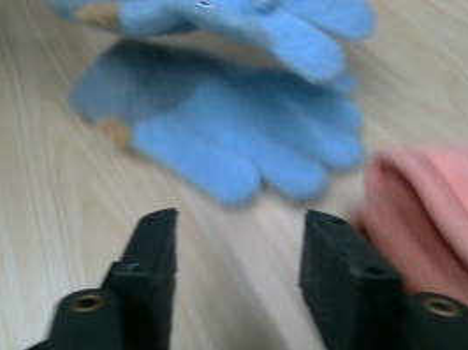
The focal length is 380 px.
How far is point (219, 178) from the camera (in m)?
0.163
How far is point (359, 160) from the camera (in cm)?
16.2
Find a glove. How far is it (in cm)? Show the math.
Pixel: (236, 125)
Edges: (71, 104), (361, 153)
Apparent span = sqrt((361 - 71)^2 + (153 - 104)^2) = 294 px
True span ≈ 14.6 cm
Depth = focal length * true span / apparent span = 380 * 14.6 / 294 = 18.9 cm
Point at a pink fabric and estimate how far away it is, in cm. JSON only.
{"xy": [465, 215], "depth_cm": 9.5}
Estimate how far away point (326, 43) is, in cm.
13.8
